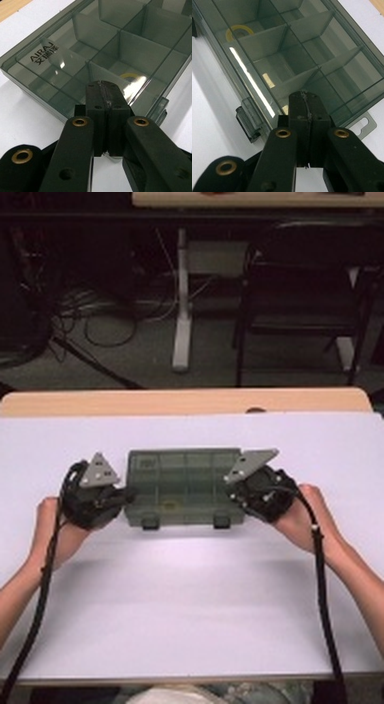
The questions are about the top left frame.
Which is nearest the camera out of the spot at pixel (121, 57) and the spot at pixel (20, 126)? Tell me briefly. It looks like the spot at pixel (20, 126) is nearer.
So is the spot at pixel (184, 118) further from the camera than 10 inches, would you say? No
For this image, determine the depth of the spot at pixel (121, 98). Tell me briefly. That's 3.7 inches.
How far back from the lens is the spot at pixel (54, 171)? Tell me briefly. Approximately 2.0 inches.
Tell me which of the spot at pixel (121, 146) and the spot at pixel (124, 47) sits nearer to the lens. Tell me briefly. The closer one is the spot at pixel (121, 146).
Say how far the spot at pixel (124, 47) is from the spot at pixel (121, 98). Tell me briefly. Somewhere around 4.0 inches.
